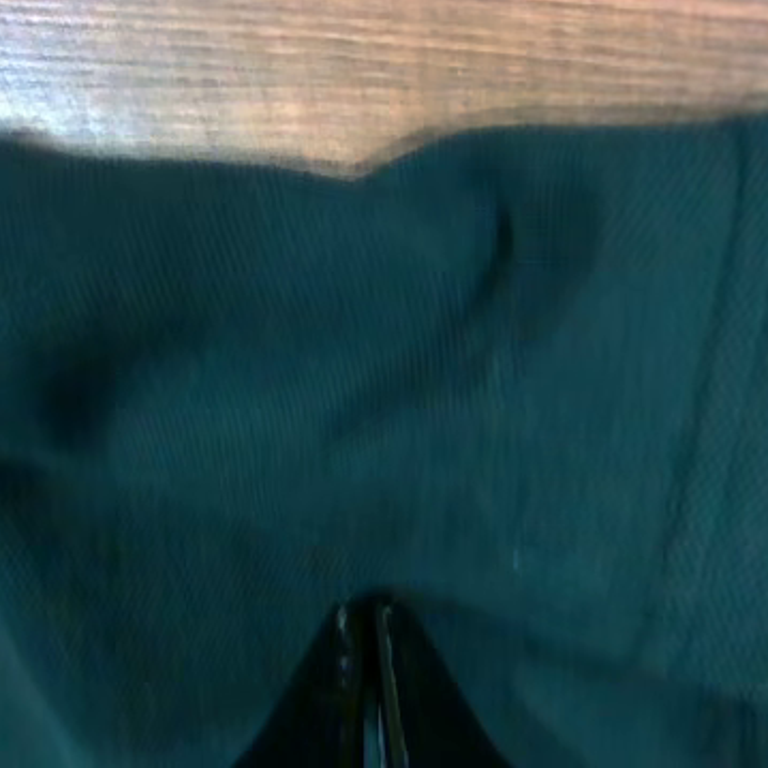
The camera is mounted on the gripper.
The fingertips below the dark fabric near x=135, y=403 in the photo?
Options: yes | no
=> yes
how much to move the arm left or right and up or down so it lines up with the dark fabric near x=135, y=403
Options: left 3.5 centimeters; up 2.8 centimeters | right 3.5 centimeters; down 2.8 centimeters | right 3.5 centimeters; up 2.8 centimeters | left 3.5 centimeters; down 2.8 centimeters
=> left 3.5 centimeters; up 2.8 centimeters
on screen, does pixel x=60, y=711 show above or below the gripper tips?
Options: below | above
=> below
